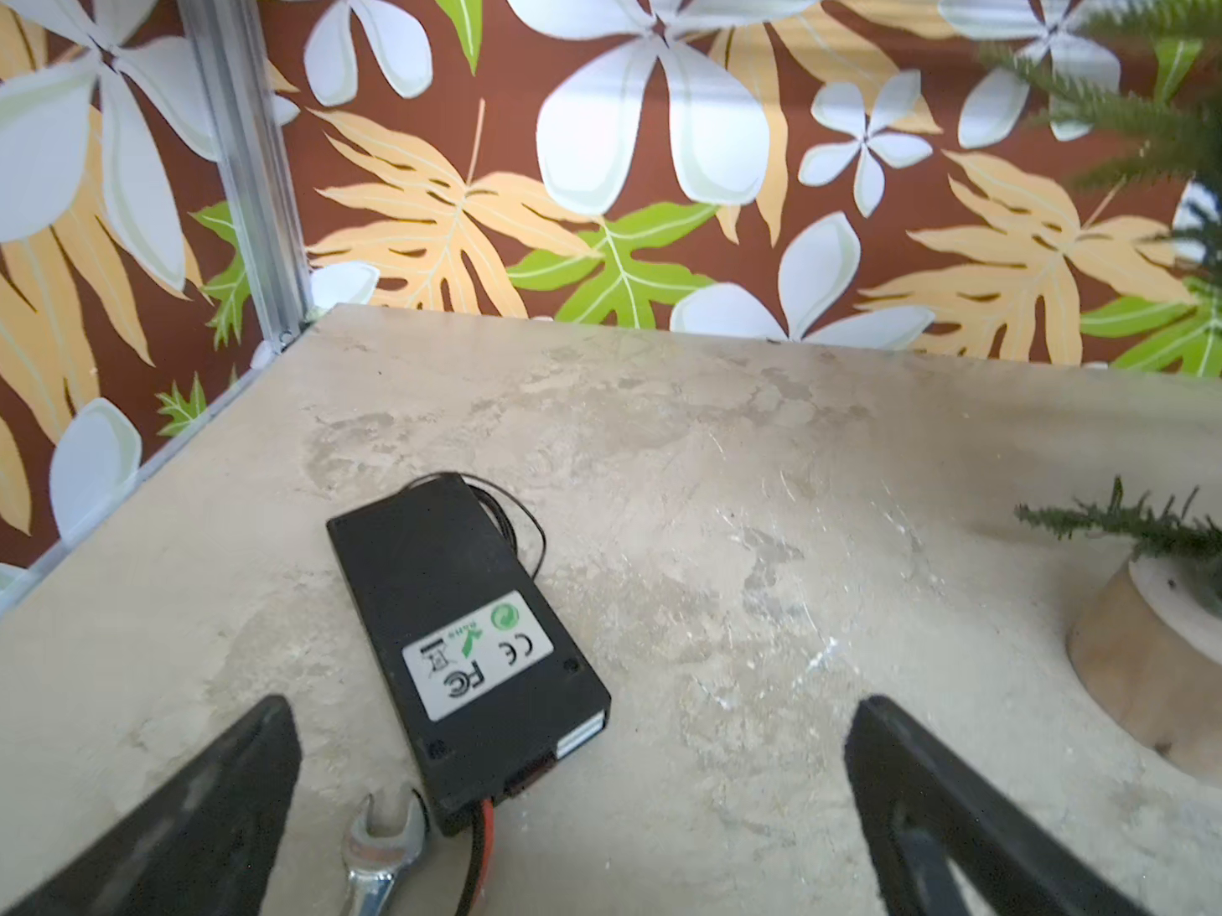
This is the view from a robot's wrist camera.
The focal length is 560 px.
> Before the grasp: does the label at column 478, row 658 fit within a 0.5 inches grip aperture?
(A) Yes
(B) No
(B)
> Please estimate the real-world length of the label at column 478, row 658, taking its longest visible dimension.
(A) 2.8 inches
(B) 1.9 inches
(B)
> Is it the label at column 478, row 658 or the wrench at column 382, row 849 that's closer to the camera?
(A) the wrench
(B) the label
(A)
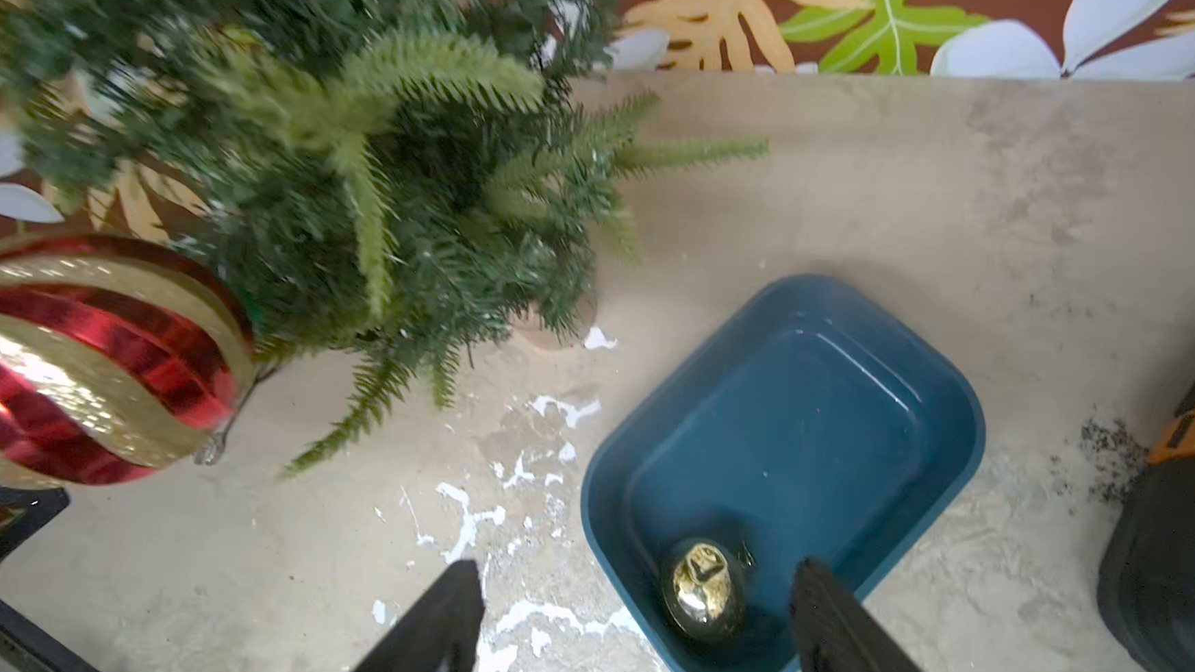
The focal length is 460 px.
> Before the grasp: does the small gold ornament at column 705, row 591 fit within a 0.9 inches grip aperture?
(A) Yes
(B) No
(B)
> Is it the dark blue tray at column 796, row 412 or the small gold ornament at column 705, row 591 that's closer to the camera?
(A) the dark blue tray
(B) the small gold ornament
(B)
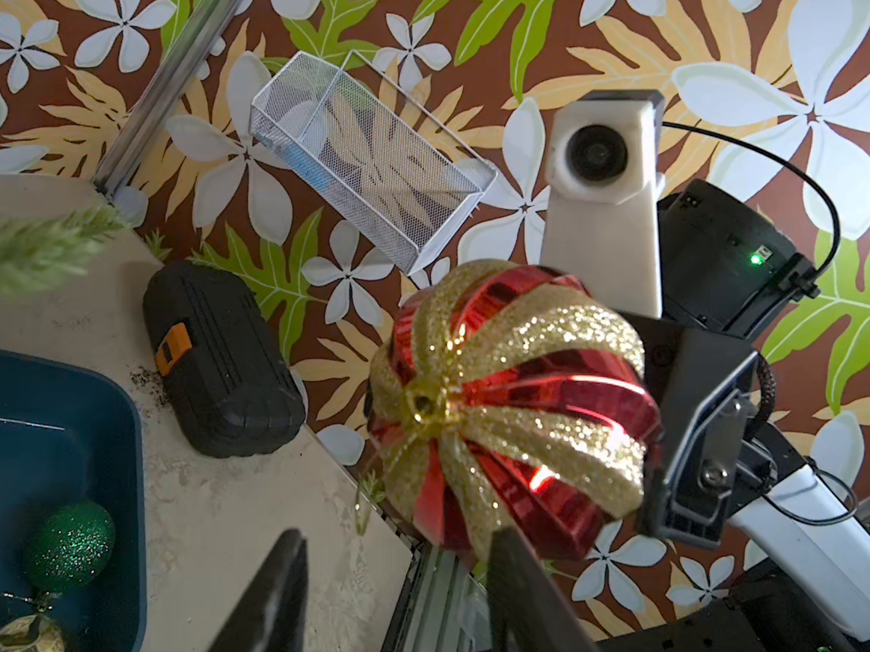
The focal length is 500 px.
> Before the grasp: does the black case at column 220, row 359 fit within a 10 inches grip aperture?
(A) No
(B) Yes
(B)
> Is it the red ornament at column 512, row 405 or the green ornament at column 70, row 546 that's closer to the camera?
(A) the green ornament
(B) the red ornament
(B)
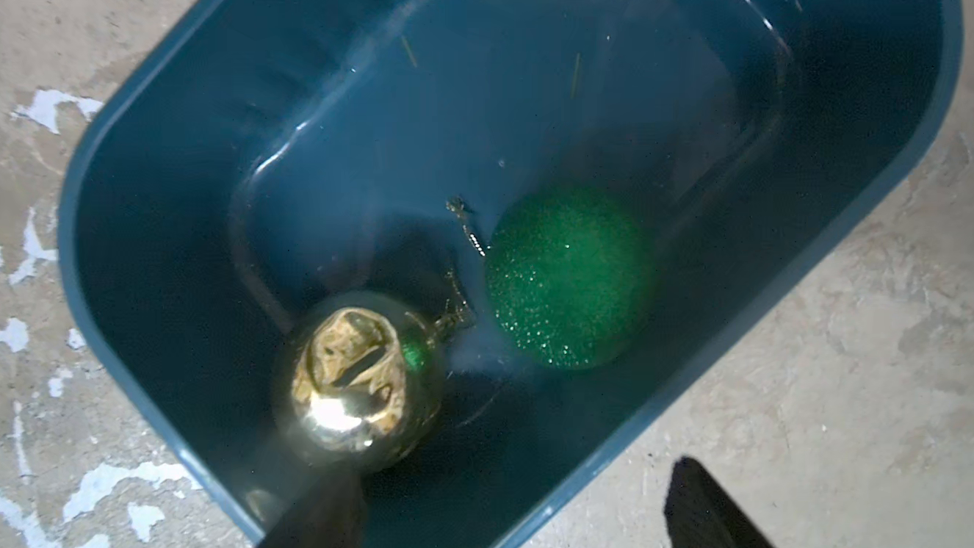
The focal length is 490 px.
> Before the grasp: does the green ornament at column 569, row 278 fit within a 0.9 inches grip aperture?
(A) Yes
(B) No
(B)
